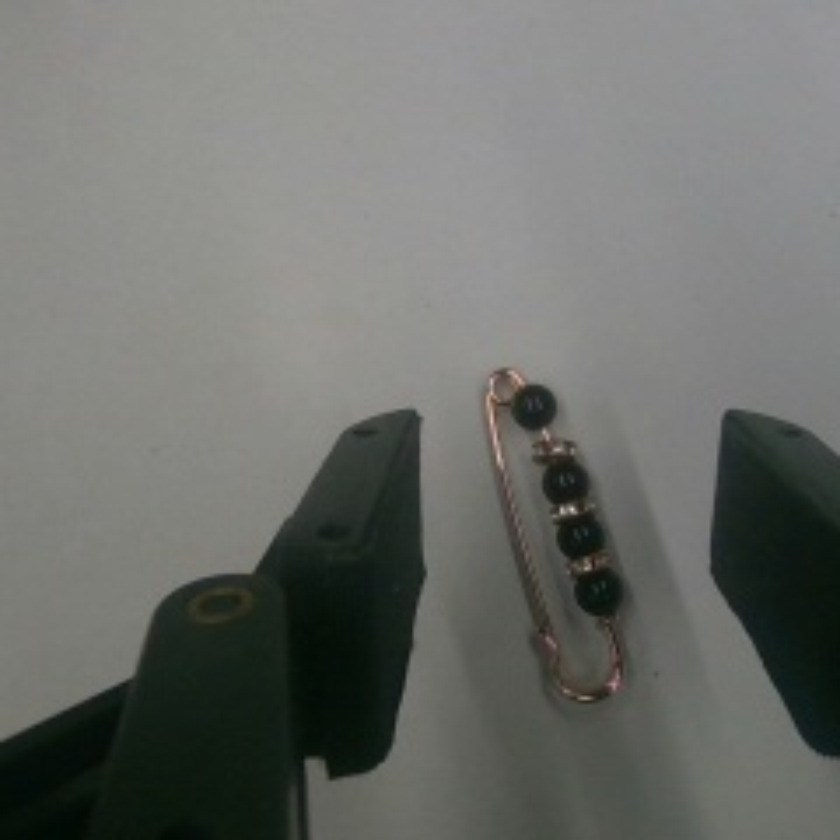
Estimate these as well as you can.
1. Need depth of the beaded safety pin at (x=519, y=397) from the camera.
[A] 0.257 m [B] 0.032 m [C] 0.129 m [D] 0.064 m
[C]
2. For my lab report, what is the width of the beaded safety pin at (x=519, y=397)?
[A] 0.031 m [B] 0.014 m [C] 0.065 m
[B]
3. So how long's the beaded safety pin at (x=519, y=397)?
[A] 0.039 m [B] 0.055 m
[B]
